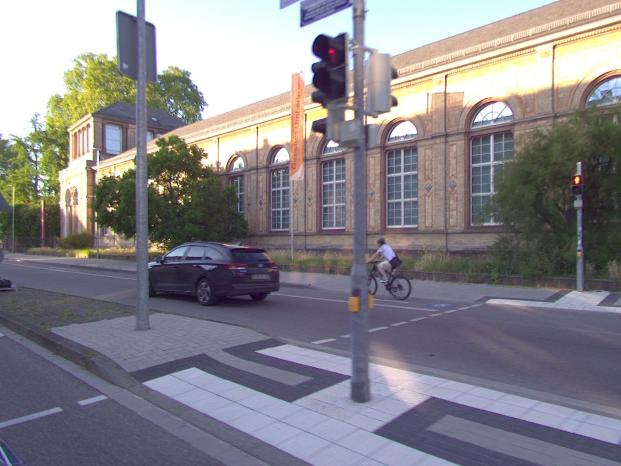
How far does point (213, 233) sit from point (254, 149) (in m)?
7.16

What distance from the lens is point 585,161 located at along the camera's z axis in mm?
11870

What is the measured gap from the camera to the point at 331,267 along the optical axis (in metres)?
18.1

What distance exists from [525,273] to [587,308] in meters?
3.35

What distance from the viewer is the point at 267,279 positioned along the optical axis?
30.1 feet

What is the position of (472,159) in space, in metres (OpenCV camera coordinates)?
(7.83, -3.43, 20.29)

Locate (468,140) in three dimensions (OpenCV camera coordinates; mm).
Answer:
(7614, -4302, 20208)

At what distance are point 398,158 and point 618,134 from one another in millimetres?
12317

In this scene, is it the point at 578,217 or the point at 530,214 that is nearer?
the point at 578,217

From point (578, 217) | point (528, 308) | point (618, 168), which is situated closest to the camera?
point (528, 308)

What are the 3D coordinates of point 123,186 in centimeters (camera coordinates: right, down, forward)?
(-1132, -273, 2689)

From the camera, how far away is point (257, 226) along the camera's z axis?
31.1 m

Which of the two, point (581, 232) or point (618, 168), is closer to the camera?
point (581, 232)

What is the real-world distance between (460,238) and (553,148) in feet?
25.2

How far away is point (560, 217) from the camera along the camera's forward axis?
1345 cm

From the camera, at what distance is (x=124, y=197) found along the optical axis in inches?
1040

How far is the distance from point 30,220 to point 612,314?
65.7 meters

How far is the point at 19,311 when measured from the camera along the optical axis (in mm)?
8548

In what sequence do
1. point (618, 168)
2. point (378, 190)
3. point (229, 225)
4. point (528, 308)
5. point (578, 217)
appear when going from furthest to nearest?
1. point (229, 225)
2. point (378, 190)
3. point (618, 168)
4. point (578, 217)
5. point (528, 308)

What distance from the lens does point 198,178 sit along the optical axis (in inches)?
1222

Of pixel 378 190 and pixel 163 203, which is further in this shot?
pixel 163 203

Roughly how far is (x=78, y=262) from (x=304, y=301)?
90.9 ft

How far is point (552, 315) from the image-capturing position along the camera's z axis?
8.63 m
